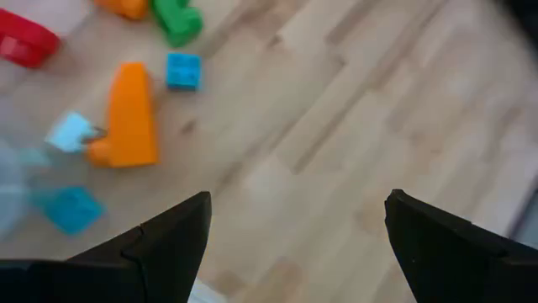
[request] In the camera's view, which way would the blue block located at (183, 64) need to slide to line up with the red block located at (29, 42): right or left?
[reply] left
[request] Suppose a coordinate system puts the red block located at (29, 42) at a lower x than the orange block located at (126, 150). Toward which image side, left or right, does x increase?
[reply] right
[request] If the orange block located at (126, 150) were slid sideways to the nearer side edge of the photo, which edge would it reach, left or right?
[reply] left
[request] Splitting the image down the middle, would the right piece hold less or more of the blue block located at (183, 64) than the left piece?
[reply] less
